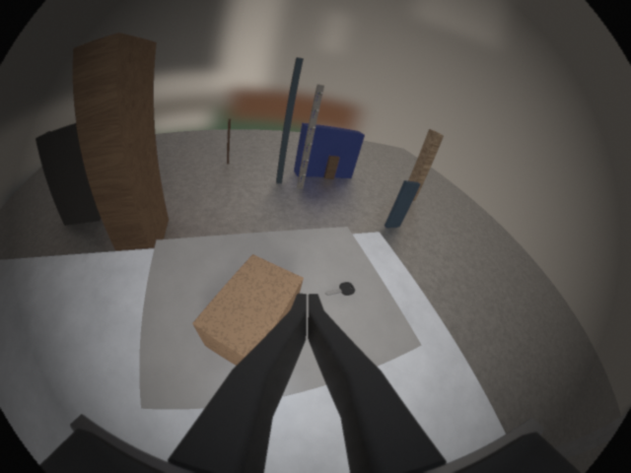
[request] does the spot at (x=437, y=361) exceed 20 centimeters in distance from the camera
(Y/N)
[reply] Y
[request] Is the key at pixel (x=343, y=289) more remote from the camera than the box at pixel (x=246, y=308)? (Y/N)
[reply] Y
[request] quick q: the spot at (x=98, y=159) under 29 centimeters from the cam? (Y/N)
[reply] N
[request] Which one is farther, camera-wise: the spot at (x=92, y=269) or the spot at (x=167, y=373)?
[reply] spot at (x=92, y=269)
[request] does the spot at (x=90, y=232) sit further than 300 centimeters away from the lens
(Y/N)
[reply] N
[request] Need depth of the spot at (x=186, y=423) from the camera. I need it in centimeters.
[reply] 15.0
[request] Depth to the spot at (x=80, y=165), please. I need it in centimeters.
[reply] 103.0
